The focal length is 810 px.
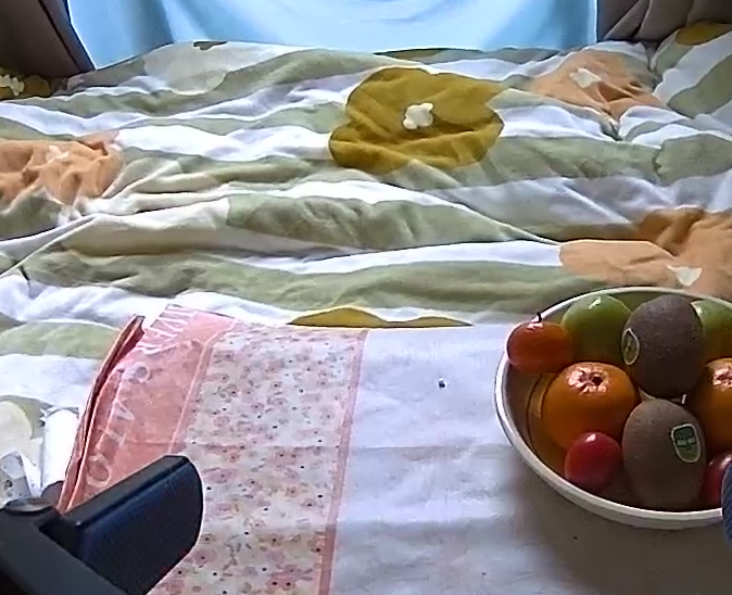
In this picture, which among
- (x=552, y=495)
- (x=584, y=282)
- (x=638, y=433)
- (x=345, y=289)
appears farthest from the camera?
(x=345, y=289)

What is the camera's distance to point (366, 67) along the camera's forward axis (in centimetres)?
129.0

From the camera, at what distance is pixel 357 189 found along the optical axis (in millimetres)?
1081

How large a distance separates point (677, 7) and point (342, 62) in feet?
1.996

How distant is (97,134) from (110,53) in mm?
576

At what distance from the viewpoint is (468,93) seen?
116.2 cm

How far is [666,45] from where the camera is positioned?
1352mm

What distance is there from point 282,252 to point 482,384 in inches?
21.18

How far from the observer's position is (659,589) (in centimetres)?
38.5

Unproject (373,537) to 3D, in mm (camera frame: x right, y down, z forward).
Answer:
(2, 133, 438)

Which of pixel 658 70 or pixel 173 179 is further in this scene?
pixel 658 70

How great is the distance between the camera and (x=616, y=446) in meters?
0.415

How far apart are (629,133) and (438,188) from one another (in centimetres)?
31.9

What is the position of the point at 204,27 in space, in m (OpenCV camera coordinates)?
(-0.367, -0.592, 1.707)

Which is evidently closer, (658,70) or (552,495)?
(552,495)

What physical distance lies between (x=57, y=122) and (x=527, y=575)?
1221mm

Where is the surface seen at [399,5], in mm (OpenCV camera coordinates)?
(61, -616, 1640)

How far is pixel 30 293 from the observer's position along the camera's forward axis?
1.023 m

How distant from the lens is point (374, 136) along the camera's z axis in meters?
1.174

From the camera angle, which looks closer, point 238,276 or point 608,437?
point 608,437

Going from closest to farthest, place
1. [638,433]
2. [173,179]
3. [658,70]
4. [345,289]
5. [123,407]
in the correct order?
[638,433]
[123,407]
[345,289]
[173,179]
[658,70]

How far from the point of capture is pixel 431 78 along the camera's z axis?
121.7 cm

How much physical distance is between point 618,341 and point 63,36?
151.7 centimetres
